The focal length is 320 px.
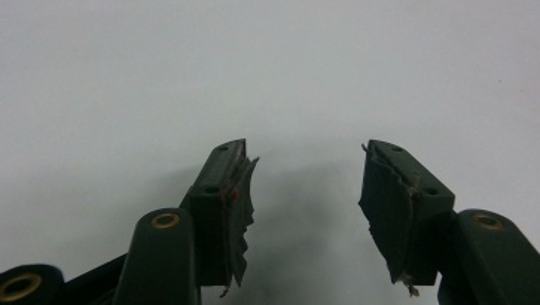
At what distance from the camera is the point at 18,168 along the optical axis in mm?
122

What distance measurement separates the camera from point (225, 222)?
72mm

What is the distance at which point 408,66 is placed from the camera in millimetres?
169

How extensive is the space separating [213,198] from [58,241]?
7.3 centimetres

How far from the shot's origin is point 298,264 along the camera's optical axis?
11.4 cm

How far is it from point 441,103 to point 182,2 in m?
0.149

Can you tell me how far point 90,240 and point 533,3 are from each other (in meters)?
0.286

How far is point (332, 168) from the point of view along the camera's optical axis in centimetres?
13.3

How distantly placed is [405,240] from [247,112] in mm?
91

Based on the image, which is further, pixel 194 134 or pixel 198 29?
pixel 198 29

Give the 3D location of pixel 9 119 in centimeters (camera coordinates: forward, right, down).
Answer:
(13.2, -10.6, -1.3)

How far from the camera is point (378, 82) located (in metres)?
0.161

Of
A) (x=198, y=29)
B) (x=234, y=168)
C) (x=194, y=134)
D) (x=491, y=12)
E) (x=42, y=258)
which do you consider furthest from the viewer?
(x=491, y=12)

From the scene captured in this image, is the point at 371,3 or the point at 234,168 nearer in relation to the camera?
the point at 234,168

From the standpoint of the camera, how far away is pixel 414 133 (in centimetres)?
14.7

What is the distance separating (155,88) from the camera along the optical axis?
0.148m

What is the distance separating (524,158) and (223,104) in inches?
5.51

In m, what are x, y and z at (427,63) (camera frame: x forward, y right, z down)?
(0.172, 0.085, -0.048)

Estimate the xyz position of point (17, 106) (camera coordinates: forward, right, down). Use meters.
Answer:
(0.136, -0.106, -0.019)

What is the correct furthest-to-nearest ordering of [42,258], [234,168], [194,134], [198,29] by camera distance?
[198,29] → [194,134] → [42,258] → [234,168]

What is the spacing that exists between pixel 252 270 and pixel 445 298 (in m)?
0.063

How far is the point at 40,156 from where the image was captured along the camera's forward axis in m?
0.125

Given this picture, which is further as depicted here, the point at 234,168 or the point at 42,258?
the point at 42,258
